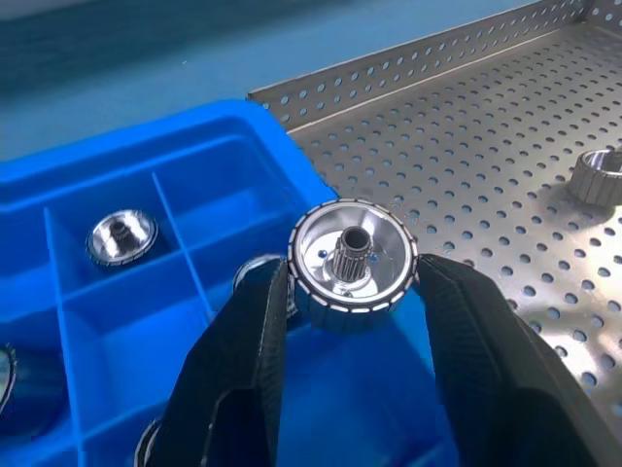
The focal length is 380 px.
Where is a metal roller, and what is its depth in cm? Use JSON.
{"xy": [351, 250], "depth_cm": 10.2}
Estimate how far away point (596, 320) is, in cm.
19.5
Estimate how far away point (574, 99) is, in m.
0.315
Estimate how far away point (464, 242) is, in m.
0.224
